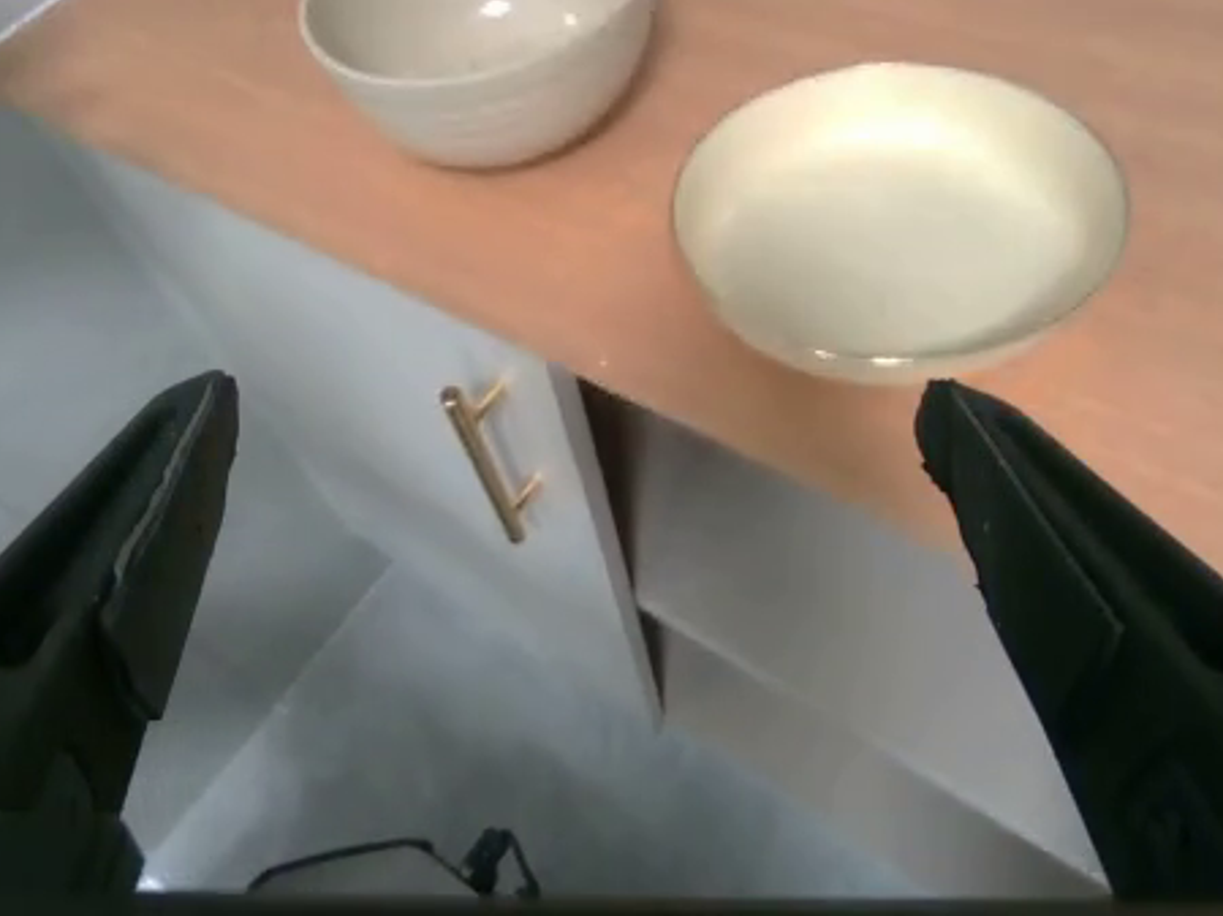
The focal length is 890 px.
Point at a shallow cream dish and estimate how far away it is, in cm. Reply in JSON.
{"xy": [903, 210], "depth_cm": 30.1}
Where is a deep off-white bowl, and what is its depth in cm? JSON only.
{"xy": [479, 36], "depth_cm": 39.6}
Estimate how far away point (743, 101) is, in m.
0.32
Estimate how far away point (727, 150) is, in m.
0.31
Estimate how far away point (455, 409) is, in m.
0.44
